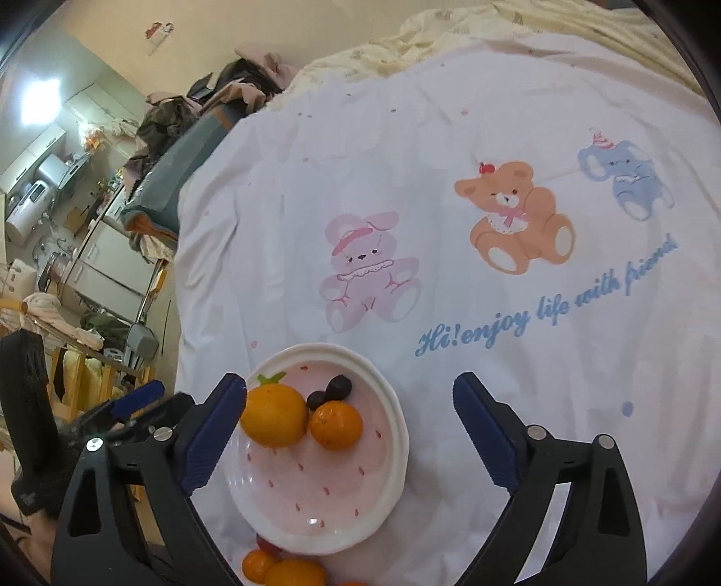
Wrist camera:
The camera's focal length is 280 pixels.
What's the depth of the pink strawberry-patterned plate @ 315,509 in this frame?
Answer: 20 centimetres
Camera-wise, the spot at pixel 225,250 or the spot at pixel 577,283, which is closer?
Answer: the spot at pixel 577,283
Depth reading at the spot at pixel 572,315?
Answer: 16 centimetres
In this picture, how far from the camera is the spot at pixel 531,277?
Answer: 19 centimetres
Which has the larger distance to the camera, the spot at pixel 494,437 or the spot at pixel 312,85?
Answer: the spot at pixel 312,85
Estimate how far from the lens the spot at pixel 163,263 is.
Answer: 216 centimetres
